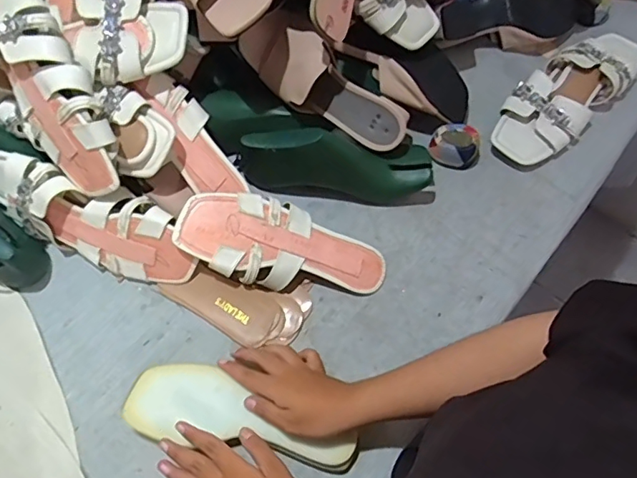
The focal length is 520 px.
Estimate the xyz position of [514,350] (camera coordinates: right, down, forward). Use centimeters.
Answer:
(15.2, 8.6, 40.6)

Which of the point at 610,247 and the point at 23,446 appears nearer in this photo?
the point at 23,446

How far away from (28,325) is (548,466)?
0.56 meters

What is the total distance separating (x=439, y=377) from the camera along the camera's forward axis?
0.45 m

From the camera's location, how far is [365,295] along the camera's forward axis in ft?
2.04

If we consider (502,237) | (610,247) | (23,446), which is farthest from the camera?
(610,247)

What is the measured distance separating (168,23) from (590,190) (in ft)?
1.82

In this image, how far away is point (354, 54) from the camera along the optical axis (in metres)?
0.67

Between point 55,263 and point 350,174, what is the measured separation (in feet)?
1.21

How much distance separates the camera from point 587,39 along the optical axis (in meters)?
0.74

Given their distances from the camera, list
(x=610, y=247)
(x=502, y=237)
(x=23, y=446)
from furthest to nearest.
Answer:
(x=610, y=247) → (x=502, y=237) → (x=23, y=446)

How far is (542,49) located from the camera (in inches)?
30.28

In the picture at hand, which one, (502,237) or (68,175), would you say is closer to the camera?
(68,175)

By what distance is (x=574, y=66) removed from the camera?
0.73 meters

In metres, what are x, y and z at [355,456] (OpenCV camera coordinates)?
(0.038, 0.223, 0.532)

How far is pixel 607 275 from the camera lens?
1370 millimetres

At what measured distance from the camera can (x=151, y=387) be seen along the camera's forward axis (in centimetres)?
53.7

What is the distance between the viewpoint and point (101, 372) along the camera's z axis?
1.894 feet

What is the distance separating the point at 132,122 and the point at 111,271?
0.576 ft

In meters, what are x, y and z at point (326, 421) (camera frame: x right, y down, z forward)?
(0.008, 0.172, 0.492)

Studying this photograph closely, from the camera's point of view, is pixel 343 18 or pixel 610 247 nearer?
pixel 343 18

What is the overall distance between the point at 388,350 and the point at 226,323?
0.617 feet

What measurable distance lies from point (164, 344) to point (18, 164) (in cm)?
25.7
